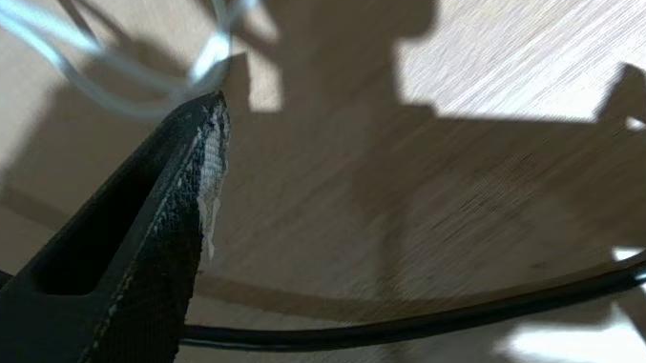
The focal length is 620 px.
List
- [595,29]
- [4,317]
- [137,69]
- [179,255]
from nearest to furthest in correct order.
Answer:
[4,317]
[179,255]
[595,29]
[137,69]

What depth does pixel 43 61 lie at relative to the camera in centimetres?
20.2

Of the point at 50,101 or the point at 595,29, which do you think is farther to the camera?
the point at 50,101

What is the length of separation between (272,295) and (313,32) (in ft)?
0.25

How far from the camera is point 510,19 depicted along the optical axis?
15.8 cm

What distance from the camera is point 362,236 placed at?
0.578 ft

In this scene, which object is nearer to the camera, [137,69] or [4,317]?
[4,317]

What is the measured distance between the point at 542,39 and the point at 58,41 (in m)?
0.14

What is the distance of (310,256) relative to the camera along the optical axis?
0.594 ft

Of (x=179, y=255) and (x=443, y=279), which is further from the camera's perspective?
(x=443, y=279)

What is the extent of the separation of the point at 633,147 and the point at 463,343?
0.230 ft

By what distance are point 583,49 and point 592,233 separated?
0.160ft

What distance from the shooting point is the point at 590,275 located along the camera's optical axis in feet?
0.51

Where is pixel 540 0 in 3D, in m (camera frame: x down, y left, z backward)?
(-0.048, -0.057, -0.155)

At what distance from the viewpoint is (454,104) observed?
164 millimetres

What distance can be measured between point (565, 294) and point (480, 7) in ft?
0.26

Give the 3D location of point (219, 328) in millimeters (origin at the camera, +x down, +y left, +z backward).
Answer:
(43, 29, -192)

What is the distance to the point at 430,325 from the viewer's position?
170mm

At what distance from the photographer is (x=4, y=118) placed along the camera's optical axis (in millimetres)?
208

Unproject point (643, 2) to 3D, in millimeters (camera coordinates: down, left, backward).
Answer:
(-46, -82, -147)

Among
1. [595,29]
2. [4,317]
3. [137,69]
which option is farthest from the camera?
[137,69]

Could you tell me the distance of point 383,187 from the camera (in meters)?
0.17

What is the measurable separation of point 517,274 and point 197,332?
0.10 m
